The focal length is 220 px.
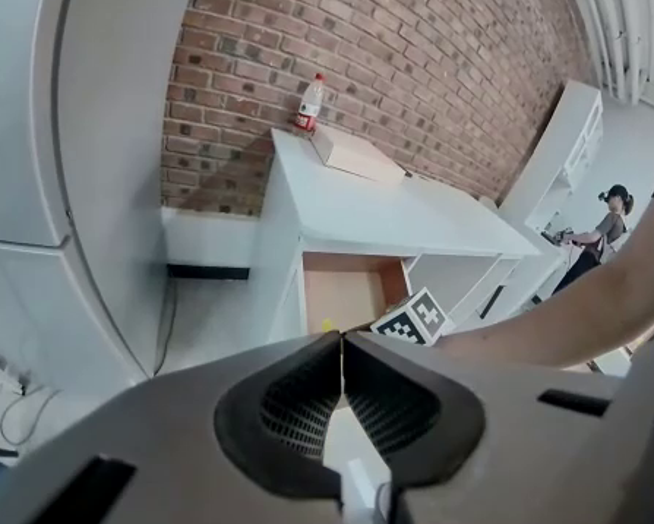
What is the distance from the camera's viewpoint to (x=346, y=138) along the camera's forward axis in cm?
64.5

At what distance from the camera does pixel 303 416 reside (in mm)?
87

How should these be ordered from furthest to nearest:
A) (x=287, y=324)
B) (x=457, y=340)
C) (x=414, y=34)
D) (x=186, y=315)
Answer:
1. (x=186, y=315)
2. (x=414, y=34)
3. (x=287, y=324)
4. (x=457, y=340)

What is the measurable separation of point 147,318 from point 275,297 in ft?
1.564

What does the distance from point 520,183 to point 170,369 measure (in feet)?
7.578

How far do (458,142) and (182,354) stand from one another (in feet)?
5.307

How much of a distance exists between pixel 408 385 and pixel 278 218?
509mm

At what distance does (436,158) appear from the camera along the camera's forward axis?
3.282 feet

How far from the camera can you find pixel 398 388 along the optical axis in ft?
0.249

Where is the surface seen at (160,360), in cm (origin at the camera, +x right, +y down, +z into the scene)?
(-59.9, 37.6, 68.4)

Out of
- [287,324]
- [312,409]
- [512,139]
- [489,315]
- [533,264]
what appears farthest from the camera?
[489,315]

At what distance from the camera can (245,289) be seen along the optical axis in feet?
3.478

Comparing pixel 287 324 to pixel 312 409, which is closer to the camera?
pixel 312 409

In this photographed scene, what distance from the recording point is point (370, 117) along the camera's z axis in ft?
2.477

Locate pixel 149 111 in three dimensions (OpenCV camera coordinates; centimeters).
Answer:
(-44.9, -35.2, 38.6)

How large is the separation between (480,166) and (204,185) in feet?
5.047

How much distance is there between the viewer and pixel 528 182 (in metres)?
1.198

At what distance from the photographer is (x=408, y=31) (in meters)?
0.519

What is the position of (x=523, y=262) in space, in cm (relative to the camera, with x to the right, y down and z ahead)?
(147.4, 5.7, 133.9)

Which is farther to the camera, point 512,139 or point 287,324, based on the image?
point 512,139

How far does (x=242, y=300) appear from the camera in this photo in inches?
39.84

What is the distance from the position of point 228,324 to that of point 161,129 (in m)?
0.775

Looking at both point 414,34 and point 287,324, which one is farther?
point 414,34
